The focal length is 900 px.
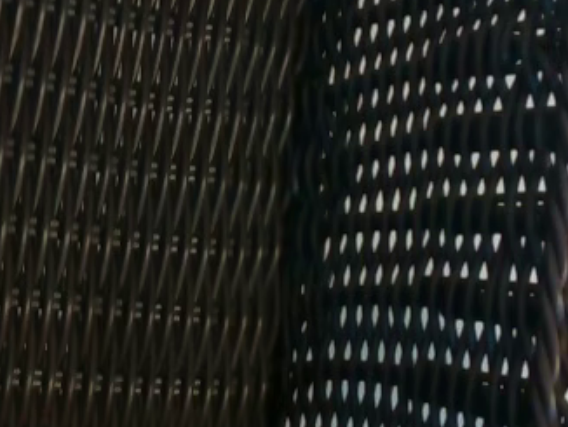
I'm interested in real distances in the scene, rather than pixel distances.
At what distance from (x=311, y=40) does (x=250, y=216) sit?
0.167 ft

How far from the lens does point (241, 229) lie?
240 millimetres

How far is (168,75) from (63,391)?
8.4cm

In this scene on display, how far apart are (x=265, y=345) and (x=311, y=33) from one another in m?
0.086

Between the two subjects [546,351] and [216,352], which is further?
[216,352]

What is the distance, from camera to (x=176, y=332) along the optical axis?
0.234m

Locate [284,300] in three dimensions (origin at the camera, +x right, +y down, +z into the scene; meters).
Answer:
(0.000, 0.024, 0.245)

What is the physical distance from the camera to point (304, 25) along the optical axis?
24.6 centimetres

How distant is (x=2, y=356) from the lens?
0.705 ft

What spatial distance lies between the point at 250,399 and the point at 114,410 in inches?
1.47

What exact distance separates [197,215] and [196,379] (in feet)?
0.141

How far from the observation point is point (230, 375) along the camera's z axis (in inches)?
9.44

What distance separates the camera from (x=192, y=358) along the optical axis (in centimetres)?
23.5

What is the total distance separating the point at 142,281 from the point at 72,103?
0.048m

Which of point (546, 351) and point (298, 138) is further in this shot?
point (298, 138)

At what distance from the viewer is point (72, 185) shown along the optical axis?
0.221 metres

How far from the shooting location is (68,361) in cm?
22.2

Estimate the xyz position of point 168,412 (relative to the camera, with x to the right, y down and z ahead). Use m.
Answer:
(-0.030, 0.052, 0.233)

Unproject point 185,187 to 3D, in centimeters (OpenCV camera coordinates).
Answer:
(-2.6, -0.7, 23.3)

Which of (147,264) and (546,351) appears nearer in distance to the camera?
(546,351)

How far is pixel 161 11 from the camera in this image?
9.02 inches
